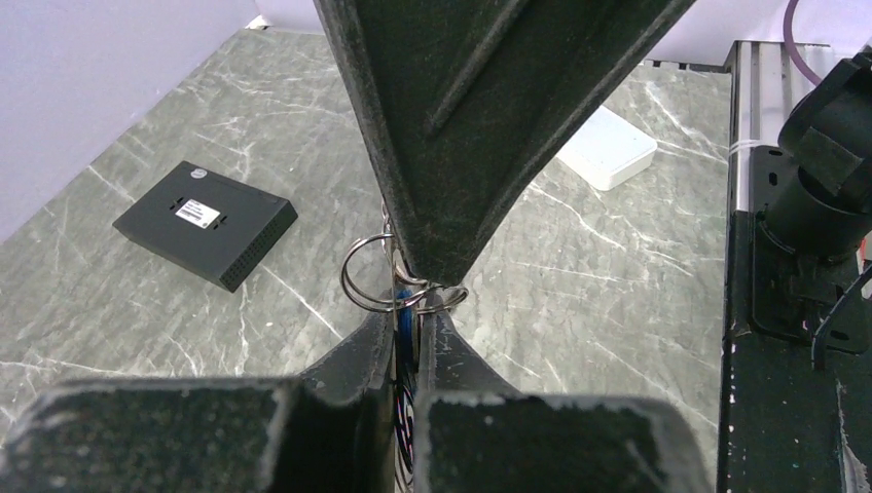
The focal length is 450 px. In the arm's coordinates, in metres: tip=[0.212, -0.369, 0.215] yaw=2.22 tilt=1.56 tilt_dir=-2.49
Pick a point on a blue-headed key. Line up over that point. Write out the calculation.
Blue-headed key: at (405, 321)
Going straight down, the gripper lands at: (463, 452)
Error right in the image ≈ 0.002 m
Error up in the image ≈ -0.023 m, ignoring height (the point only appears above the landing spot because of the viewpoint)
Image right, in the arm's axes = (cos(yaw), sin(yaw)) = (cos(2.22), sin(2.22)) = (-0.605, 0.797)
Image up, in the arm's axes = (-sin(yaw), cos(yaw)) = (-0.797, -0.605)
Move = error right × image right + error up × image up = 0.002 × (-0.605, 0.797) + (-0.023) × (-0.797, -0.605) = (0.017, 0.016) m
New position = tip + move = (0.212, -0.369) + (0.017, 0.016) = (0.229, -0.353) m
Distance to move = √(0.017² + 0.016²) = 0.023 m
Lined up before moving (within 0.02 m)? 0.023 ≥ 0.02, so no
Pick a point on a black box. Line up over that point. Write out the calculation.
Black box: at (206, 223)
Going straight down, the gripper lands at: (463, 452)
Error right in the image ≈ -0.242 m
Error up in the image ≈ 0.204 m
Image right, in the arm's axes = (cos(yaw), sin(yaw)) = (cos(2.22), sin(2.22)) = (-0.605, 0.797)
Image up, in the arm's axes = (-sin(yaw), cos(yaw)) = (-0.797, -0.605)
Move = error right × image right + error up × image up = -0.242 × (-0.605, 0.797) + 0.204 × (-0.797, -0.605) = (-0.016, -0.316) m
New position = tip + move = (0.212, -0.369) + (-0.016, -0.316) = (0.196, -0.685) m
Distance to move = √((-0.016)² + (-0.316)²) = 0.316 m
Lined up before moving (within 0.02 m)? 0.316 ≥ 0.02, so no
